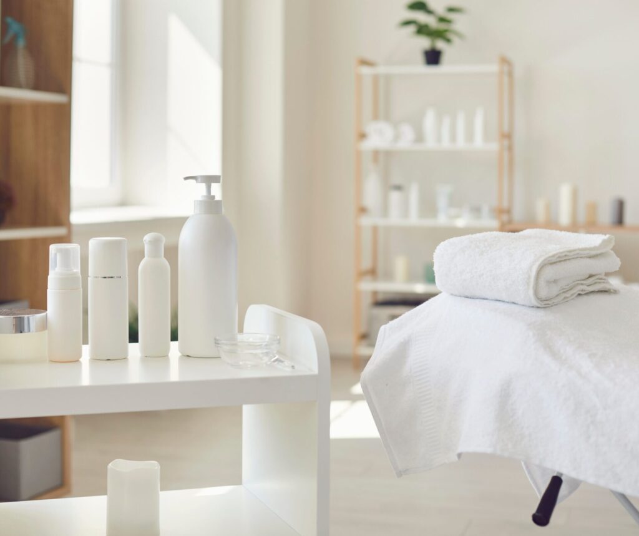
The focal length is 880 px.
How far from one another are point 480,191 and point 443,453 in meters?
3.30

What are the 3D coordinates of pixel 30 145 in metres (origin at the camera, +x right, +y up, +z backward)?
(-0.81, 0.34, -2.48)

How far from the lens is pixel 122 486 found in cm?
135

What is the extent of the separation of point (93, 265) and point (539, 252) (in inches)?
26.7

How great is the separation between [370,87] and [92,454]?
251 centimetres

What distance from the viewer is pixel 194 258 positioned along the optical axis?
1.34 meters

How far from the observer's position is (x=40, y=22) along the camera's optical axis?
248cm

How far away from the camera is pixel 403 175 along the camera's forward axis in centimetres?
464

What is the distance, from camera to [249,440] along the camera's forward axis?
1606 mm

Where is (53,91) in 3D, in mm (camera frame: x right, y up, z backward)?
(-752, 500, -2500)

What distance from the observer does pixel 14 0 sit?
8.13 feet

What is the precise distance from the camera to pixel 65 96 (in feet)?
8.13

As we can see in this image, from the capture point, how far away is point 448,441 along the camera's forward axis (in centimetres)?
134

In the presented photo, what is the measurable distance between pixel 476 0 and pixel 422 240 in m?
1.24

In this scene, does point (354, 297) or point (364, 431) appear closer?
point (364, 431)

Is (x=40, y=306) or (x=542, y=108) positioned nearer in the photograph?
(x=40, y=306)

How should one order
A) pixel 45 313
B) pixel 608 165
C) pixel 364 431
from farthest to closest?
pixel 608 165, pixel 364 431, pixel 45 313

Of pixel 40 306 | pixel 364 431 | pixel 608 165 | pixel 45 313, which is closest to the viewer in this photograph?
pixel 45 313

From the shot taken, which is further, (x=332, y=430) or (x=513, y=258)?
(x=332, y=430)

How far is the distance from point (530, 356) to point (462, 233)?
3.42 m

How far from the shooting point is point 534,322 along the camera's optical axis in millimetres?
1294

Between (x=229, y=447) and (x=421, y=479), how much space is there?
27.5 inches

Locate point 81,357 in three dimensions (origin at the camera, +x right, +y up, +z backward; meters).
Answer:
(-0.37, -0.14, -1.36)
